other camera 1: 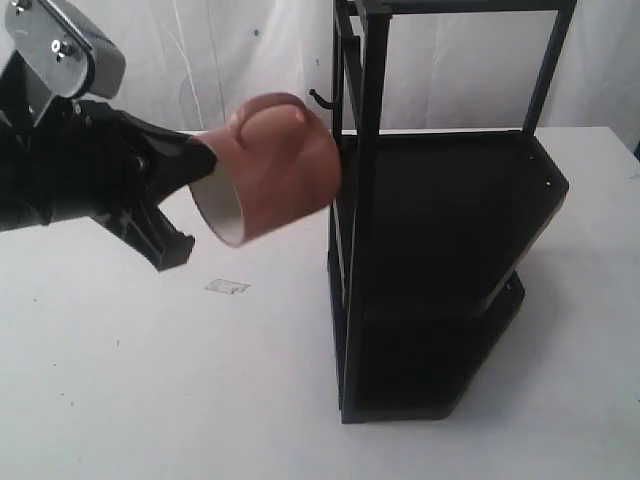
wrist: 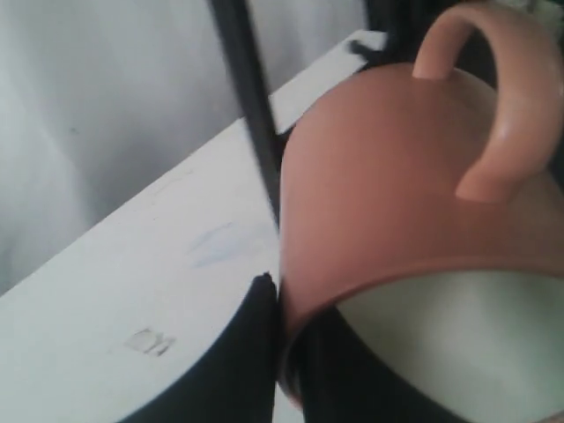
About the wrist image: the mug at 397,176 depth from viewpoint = 91 millimetres.
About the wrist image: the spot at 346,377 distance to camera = 71 millimetres.
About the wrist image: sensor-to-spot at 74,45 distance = 545 millimetres.
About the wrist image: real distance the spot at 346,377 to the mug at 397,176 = 41 millimetres.
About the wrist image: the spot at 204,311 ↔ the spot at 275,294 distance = 372 millimetres.
